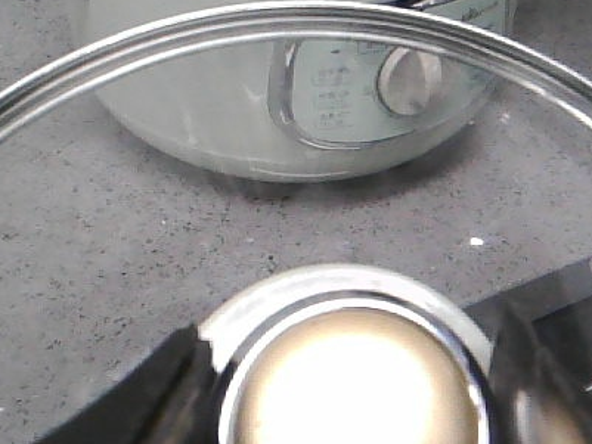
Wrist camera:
Prompt: In this picture, how far from the camera is the spot at pixel (424, 148)?
[A] 7.3 in
[B] 3.7 in
[C] 14.6 in
Response: [C] 14.6 in

Prompt: Depth-wise, the spot at pixel (194, 300) or the spot at pixel (459, 400): which comes first?
[A] the spot at pixel (459, 400)
[B] the spot at pixel (194, 300)
Response: [A] the spot at pixel (459, 400)

Prompt: Where along the depth axis is the spot at pixel (296, 229), counting from the camera?
[A] 7.8 in
[B] 14.6 in
[C] 4.2 in
[D] 27.5 in
Response: [B] 14.6 in

Prompt: What is the distance between the camera and the spot at pixel (198, 148)?
[A] 14.0 in
[B] 26.5 in
Response: [A] 14.0 in

Prompt: how far away is the spot at pixel (577, 393) from the camera in this shot
[A] 7.3 in
[B] 3.7 in
[C] 14.7 in
[D] 1.8 in
Response: [B] 3.7 in

